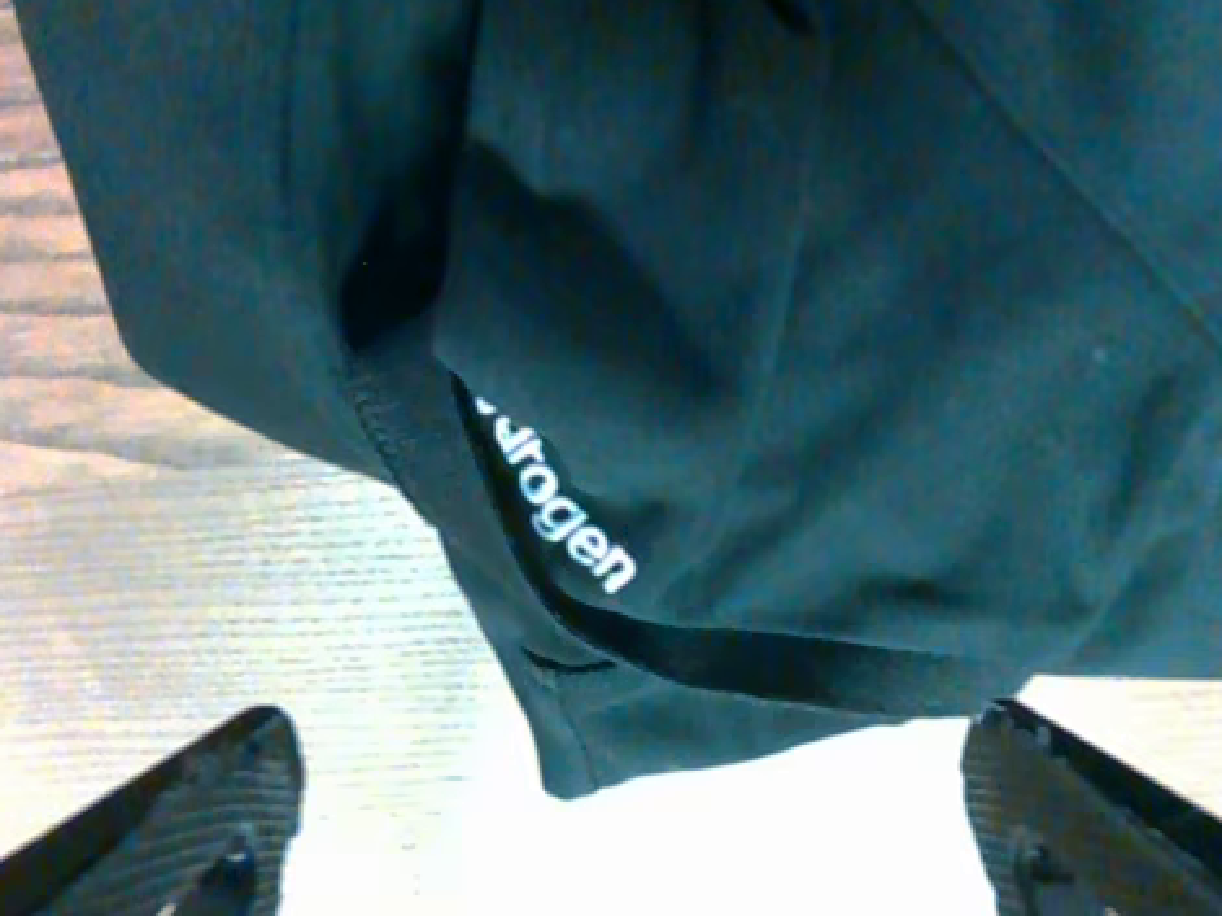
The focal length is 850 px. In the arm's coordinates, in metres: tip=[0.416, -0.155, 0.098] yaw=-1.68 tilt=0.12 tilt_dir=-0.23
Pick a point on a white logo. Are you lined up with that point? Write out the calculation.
White logo: pixel (561, 525)
Going straight down, the gripper lands at: (626, 517)
Offset right in the image: about -0.012 m
Offset up in the image: about 0.000 m
Image right, in the arm's axes = (cos(yaw), sin(yaw)) = (cos(-1.68), sin(-1.68)) = (-0.109, -0.994)
Image up, in the arm's axes = (-sin(yaw), cos(yaw)) = (0.994, -0.109)
Move = offset right * image right + offset up * image up = -0.012 * (-0.109, -0.994) + 0.000 * (0.994, -0.109) = (0.001, 0.012) m
New position = tip + move = (0.416, -0.155) + (0.001, 0.012) = (0.417, -0.143) m
Distance to move = sqrt(0.001^2 + 0.012^2) = 0.012 m
Lined up (within 0.02 m)? 0.012 < 0.02, so yes
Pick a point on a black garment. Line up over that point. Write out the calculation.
Black garment: pixel (821, 297)
Going straight down, the gripper lands at: (626, 517)
Offset right in the image: about 0.036 m
Offset up in the image: about 0.039 m
Image right, in the arm's axes = (cos(yaw), sin(yaw)) = (cos(-1.68), sin(-1.68)) = (-0.109, -0.994)
Image up, in the arm's axes = (-sin(yaw), cos(yaw)) = (0.994, -0.109)
Move = offset right * image right + offset up * image up = 0.036 * (-0.109, -0.994) + 0.039 * (0.994, -0.109) = (0.035, -0.040) m
New position = tip + move = (0.416, -0.155) + (0.035, -0.040) = (0.451, -0.195) m
Distance to move = sqrt(0.035^2 + (-0.040)^2) = 0.053 m
Already lined up (within 0.02 m)? 0.053 >= 0.02, so no
